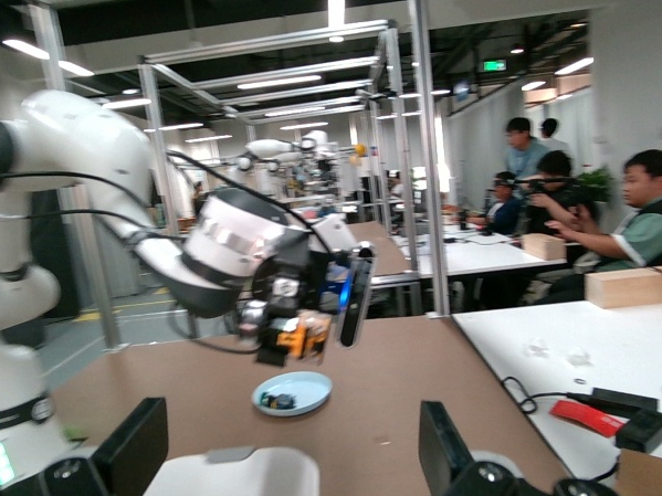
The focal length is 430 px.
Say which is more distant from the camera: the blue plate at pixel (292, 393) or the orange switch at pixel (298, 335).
The blue plate.

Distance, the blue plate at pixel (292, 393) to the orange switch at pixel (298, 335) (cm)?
About 60.8 centimetres.

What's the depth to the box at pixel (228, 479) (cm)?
About 52.0 centimetres.

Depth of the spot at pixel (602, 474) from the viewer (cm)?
About 66.4 centimetres.

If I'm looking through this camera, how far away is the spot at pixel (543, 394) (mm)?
About 901 millimetres.

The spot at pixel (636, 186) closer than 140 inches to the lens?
Yes.

